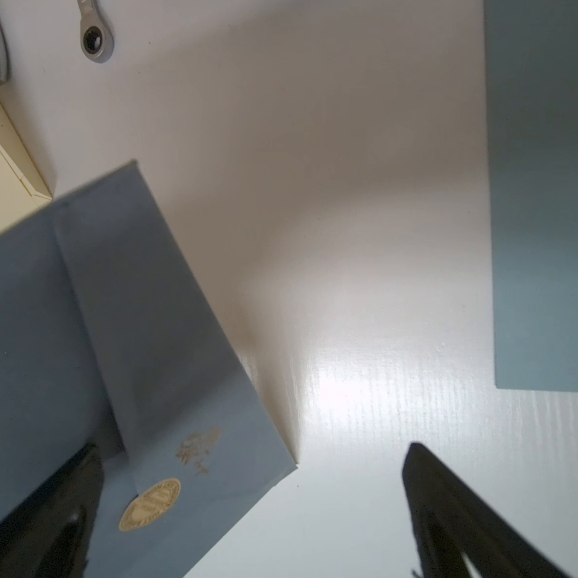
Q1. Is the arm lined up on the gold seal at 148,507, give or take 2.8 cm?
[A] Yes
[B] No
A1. [B]

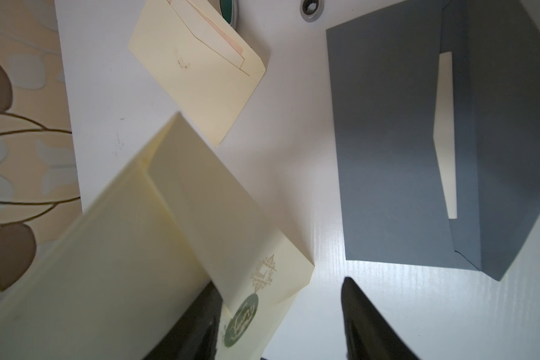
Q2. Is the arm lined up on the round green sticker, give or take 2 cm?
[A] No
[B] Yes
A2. [A]

